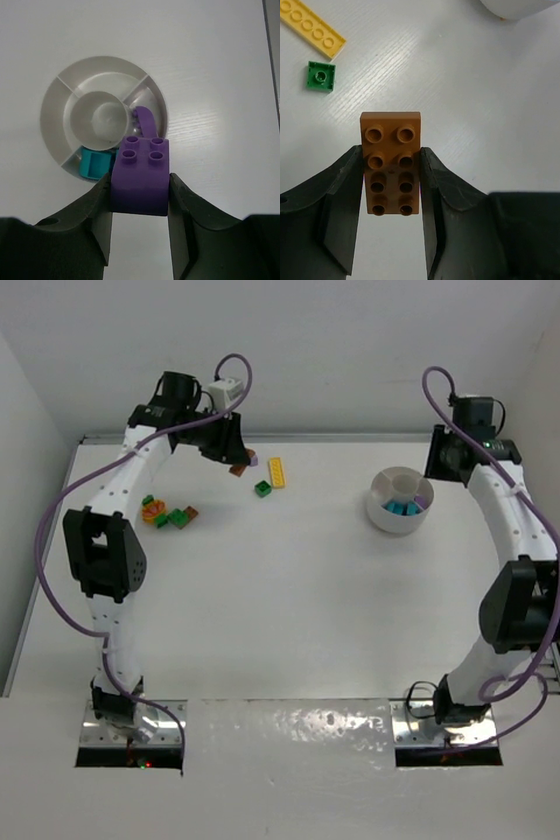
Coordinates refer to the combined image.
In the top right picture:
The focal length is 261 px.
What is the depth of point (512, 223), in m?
0.032
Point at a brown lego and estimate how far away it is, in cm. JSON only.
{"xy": [391, 163], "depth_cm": 14.1}
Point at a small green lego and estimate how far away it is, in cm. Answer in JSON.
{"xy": [320, 76], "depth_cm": 32.0}
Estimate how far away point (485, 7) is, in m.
0.417
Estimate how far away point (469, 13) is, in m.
0.406
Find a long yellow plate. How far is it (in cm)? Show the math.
Pixel: (306, 20)
Edges: (297, 34), (315, 13)
Apparent size = √((315 - 297)² + (34 - 13)²) = 28 px
True size ≈ 3.4 cm
Distance from the camera = focal length · true size / apparent size = 261 · 3.4 / 28 = 31.7 cm
